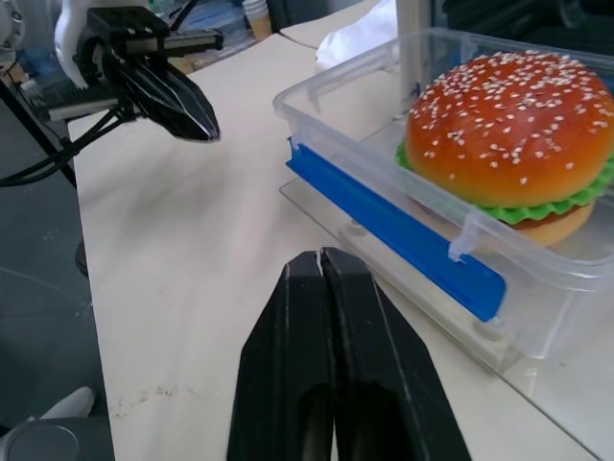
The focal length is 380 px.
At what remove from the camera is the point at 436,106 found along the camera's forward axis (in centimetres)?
19.0

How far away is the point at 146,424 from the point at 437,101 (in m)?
0.230

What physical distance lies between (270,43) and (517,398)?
0.625 meters

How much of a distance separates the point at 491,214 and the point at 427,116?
5.9 centimetres

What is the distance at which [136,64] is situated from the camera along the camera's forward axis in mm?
215

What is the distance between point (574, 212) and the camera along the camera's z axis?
0.174 metres

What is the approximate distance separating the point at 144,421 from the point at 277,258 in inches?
4.91

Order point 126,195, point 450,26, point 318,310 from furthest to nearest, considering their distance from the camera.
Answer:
point 126,195 > point 450,26 > point 318,310

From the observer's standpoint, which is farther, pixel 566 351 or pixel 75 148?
pixel 75 148

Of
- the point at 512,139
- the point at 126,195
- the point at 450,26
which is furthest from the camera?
the point at 126,195

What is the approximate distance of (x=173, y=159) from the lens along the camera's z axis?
415 millimetres

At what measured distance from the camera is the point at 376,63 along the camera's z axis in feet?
0.947

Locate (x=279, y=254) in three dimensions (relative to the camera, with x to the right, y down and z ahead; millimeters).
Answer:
(-15, 18, 268)

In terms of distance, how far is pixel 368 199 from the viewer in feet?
0.653

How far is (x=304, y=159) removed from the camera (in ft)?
0.761

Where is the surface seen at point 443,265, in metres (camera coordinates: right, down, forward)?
(0.062, 0.016, 0.163)

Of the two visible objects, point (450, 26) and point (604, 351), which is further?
point (450, 26)

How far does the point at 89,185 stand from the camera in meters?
0.410

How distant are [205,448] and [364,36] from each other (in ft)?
1.554

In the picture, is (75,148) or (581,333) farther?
(75,148)

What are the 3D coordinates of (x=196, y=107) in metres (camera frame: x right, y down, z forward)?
(-0.062, -0.072, 0.224)

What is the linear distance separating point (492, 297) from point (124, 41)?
224 mm

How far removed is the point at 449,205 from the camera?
0.152 metres
